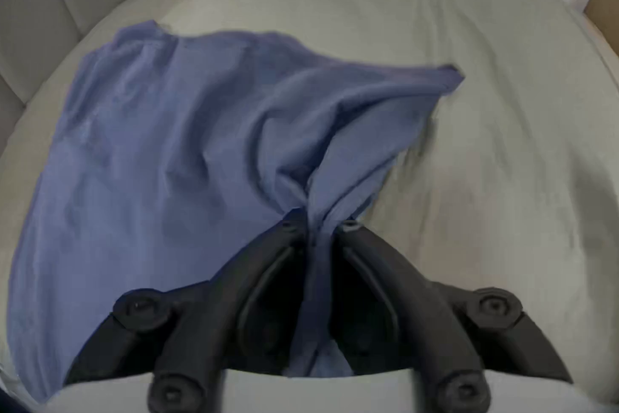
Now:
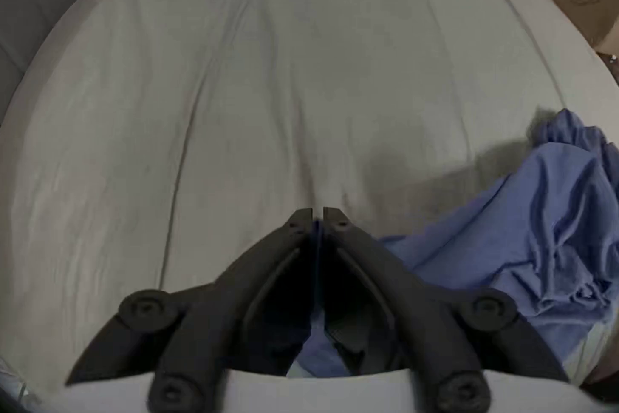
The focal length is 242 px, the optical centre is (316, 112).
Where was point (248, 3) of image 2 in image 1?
[448, 8]
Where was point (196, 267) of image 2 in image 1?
[478, 244]
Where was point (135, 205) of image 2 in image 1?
[395, 171]
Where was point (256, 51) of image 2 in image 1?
[480, 53]
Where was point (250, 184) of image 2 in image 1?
[515, 163]
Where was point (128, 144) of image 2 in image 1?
hidden
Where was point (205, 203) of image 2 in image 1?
[483, 176]
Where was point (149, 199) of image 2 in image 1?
[417, 166]
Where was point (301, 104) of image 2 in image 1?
[528, 107]
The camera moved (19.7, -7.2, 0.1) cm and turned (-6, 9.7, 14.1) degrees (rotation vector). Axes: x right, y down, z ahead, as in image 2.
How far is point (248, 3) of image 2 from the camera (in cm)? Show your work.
Match in image 1: (448, 8)
Lens distortion: too large to triangulate
Depth: about 31.5 cm
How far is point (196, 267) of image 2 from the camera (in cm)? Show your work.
Match in image 1: (478, 244)
Lens distortion: too large to triangulate
Depth: about 14.8 cm
